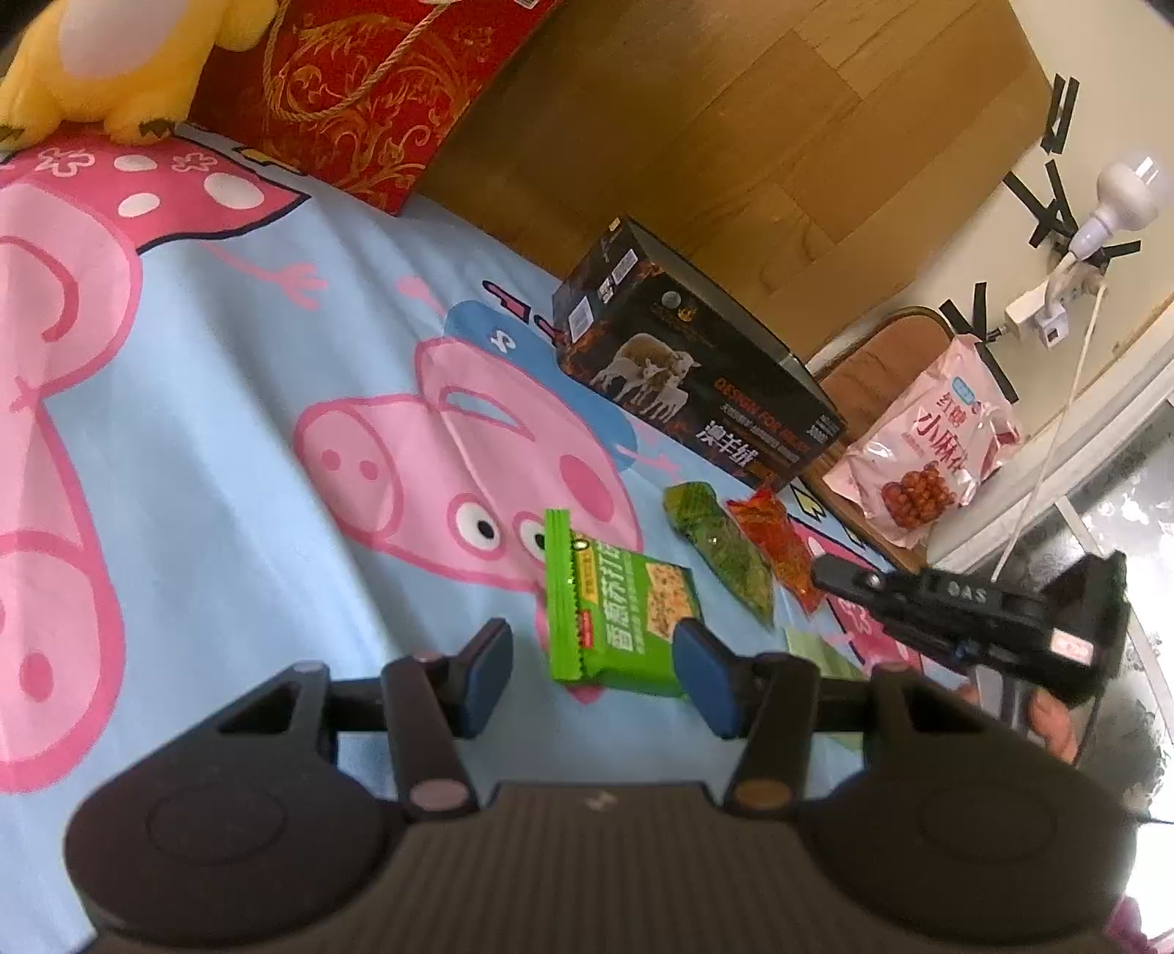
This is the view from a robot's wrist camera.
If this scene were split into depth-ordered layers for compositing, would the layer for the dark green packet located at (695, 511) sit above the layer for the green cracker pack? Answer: no
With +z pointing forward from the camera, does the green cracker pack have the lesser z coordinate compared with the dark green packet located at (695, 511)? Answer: yes
